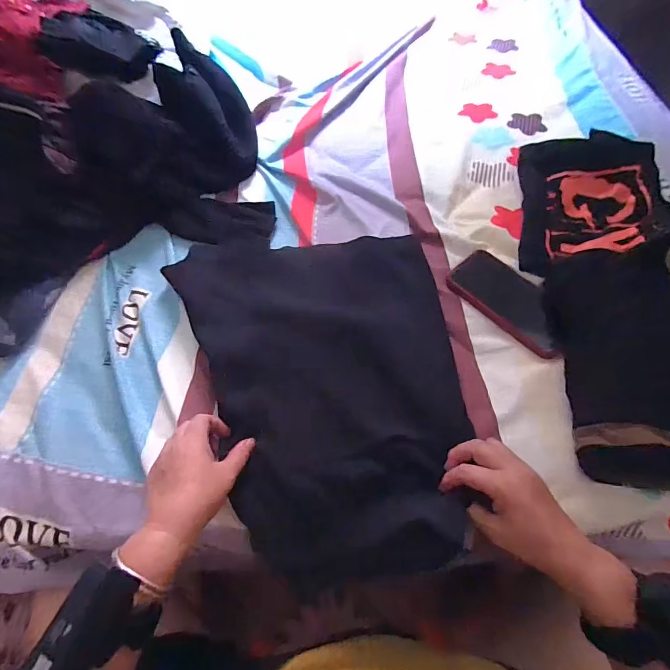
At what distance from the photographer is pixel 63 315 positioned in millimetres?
500

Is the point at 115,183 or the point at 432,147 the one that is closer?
the point at 115,183

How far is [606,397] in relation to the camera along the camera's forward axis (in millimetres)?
436

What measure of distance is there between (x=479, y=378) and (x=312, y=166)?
1.378 feet

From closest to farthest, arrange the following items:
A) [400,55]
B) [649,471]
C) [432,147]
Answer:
[649,471] → [432,147] → [400,55]

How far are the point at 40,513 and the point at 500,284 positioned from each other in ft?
1.878

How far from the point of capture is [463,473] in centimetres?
36.0

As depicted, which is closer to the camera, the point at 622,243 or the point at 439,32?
the point at 622,243

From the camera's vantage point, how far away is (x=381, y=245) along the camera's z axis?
0.544 m

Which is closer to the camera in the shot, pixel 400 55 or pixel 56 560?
pixel 56 560

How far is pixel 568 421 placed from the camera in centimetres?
41.4

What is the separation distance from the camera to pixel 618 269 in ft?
1.544

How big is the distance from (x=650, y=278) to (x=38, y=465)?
699 millimetres

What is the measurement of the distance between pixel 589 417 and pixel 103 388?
1.809 ft

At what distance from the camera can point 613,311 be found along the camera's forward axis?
1.509ft

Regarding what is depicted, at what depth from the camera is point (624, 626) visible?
28.9 cm

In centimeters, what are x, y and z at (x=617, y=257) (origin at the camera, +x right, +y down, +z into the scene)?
(34.1, -9.3, 47.4)

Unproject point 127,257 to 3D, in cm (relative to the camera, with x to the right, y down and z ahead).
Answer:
(-29.1, -10.9, 55.0)

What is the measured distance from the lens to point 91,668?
238mm

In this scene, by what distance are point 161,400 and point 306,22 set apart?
0.931 metres

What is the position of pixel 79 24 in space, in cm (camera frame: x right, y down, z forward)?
(-38.7, -47.1, 59.5)

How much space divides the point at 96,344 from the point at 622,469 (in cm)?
59.4

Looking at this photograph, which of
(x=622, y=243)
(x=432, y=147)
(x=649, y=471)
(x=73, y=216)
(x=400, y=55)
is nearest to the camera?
(x=649, y=471)
